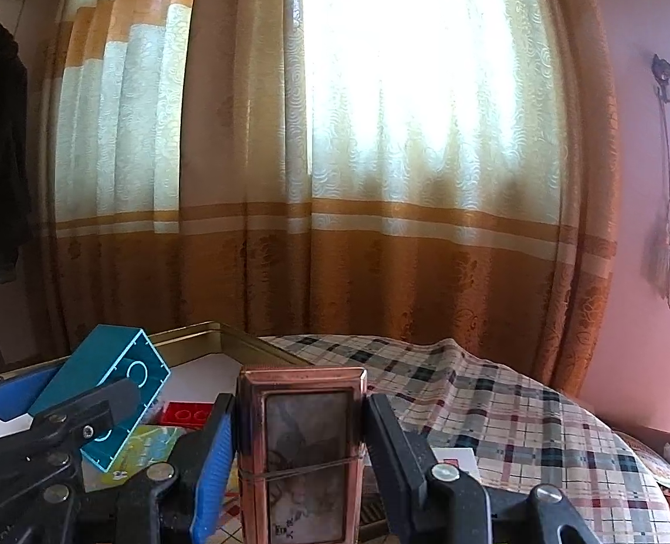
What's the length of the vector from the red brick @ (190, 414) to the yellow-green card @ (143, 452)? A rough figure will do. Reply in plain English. distance from the red brick @ (190, 414) to the yellow-green card @ (143, 452) is roughly 6 centimetres
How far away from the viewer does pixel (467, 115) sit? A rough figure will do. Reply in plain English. The distance between the lens and pixel (467, 115) is 60 centimetres.
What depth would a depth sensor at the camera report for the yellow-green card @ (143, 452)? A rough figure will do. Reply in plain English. The z-distance from the camera to the yellow-green card @ (143, 452) is 19 centimetres.
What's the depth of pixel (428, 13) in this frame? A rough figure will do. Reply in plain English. Pixel (428, 13) lies at roughly 60 centimetres from the camera.
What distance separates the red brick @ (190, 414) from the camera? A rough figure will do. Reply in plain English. The depth of the red brick @ (190, 414) is 25 centimetres.
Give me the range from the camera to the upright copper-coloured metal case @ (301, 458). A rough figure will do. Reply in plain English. In camera coordinates, the upright copper-coloured metal case @ (301, 458) has a depth of 10 centimetres.
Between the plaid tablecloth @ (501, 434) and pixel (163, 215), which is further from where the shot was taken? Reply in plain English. In this photo, of pixel (163, 215) and the plaid tablecloth @ (501, 434), the more distant one is pixel (163, 215).
